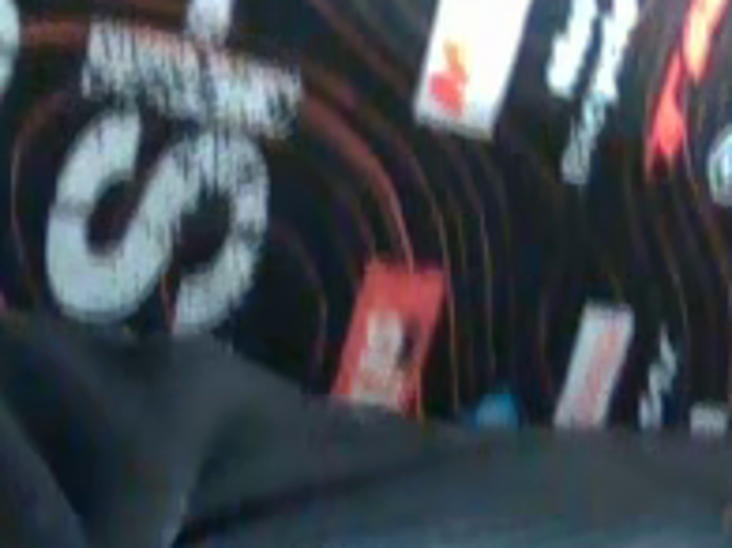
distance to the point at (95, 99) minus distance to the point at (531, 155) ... -0.085 metres
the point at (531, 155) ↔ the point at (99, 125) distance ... 0.119 metres
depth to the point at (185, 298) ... 0.247 metres
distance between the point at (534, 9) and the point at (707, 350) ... 0.131 metres
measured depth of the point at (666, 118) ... 0.334 metres
